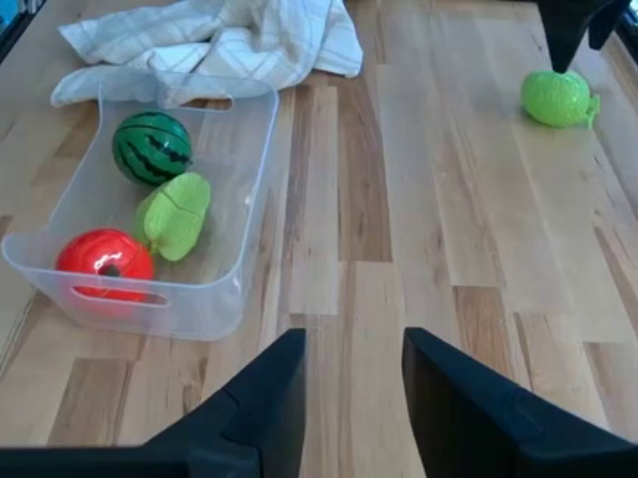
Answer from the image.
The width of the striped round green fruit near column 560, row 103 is 2.0 inches.
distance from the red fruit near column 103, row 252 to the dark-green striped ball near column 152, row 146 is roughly 4.1 inches
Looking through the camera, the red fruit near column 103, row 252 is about 11.8 inches away.
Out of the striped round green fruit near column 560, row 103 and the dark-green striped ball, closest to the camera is the dark-green striped ball.
